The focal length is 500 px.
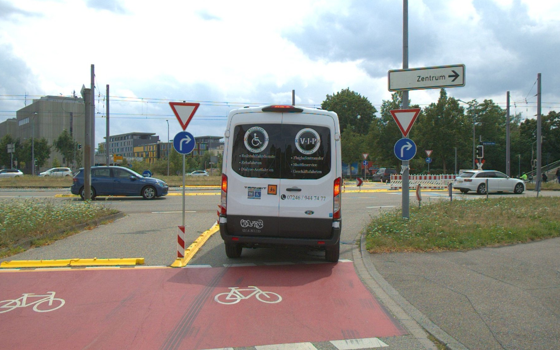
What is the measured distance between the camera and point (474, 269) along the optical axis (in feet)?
25.9

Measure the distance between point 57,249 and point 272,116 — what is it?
194 inches

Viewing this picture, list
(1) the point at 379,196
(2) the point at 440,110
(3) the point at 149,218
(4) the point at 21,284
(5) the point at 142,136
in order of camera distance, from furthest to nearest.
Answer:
(2) the point at 440,110
(1) the point at 379,196
(3) the point at 149,218
(5) the point at 142,136
(4) the point at 21,284

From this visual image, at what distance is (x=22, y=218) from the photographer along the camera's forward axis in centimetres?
1100

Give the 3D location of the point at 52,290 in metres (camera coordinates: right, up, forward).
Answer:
(-2.86, -1.38, 6.29)

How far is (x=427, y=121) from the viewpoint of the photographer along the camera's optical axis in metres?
69.2

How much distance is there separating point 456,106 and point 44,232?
215 feet

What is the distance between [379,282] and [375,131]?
67.7 metres

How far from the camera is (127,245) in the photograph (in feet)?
32.5

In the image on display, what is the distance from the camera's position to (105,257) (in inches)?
339

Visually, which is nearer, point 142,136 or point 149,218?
point 142,136

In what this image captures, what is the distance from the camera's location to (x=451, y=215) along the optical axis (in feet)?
50.4

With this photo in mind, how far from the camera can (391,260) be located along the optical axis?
8840mm

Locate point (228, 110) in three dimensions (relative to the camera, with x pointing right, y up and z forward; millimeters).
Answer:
(-809, 964, 7871)

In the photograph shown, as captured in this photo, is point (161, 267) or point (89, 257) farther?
point (89, 257)

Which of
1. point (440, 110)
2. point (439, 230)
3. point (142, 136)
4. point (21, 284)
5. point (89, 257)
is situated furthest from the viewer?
point (440, 110)

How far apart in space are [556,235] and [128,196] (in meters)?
18.8

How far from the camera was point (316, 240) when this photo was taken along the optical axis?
7.54 m

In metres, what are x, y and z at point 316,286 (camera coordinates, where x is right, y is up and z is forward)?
(0.50, -1.45, 6.85)

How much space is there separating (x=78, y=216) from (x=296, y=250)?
652cm

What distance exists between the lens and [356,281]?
7.12 metres

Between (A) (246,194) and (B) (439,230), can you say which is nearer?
(A) (246,194)

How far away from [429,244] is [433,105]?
6321cm
